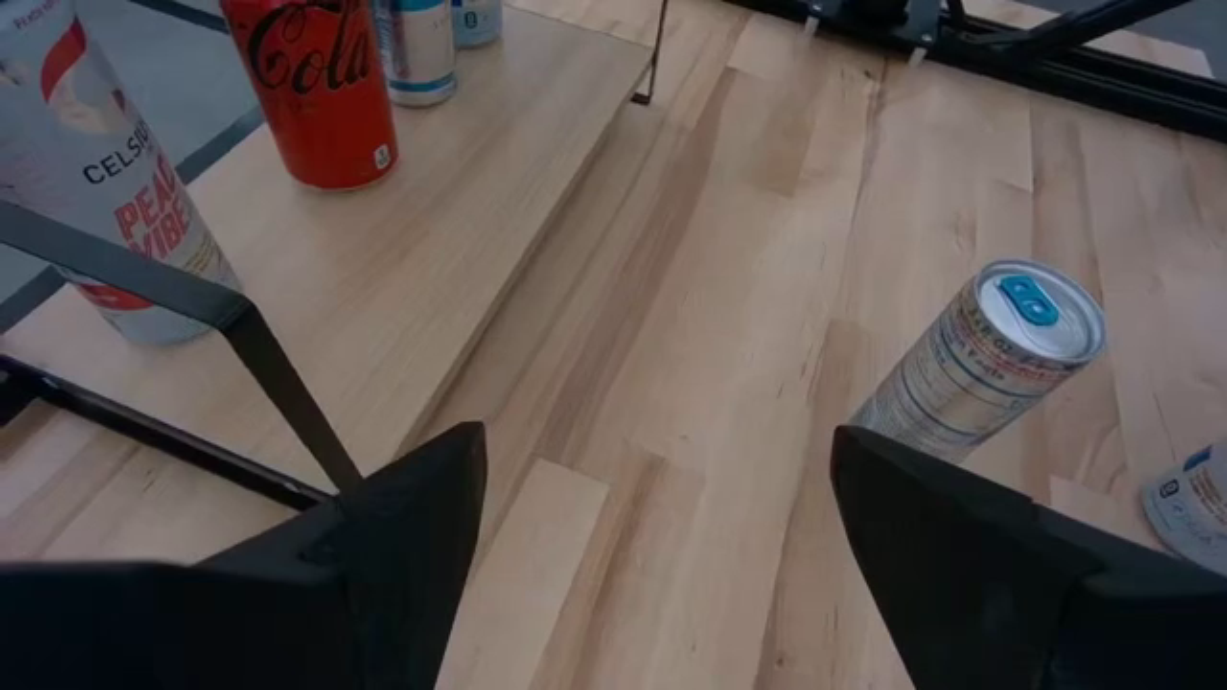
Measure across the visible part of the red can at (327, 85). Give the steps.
Physical size ≈ 6.2 cm
Endpoints: (260, 99), (382, 75)
Size in the image = √((382 - 260)² + (99 - 75)²) = 124 px
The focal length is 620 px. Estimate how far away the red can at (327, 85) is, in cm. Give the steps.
Depth = focal length × physical size / size in the image = 620 × 6.2 / 124 = 31.0 cm
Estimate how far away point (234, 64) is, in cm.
213.2
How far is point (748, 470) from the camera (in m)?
0.342
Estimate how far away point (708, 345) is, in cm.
38.7
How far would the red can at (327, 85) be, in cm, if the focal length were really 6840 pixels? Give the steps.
Depth = focal length × physical size / size in the image = 6840 × 6.2 / 124 = 342.0 cm
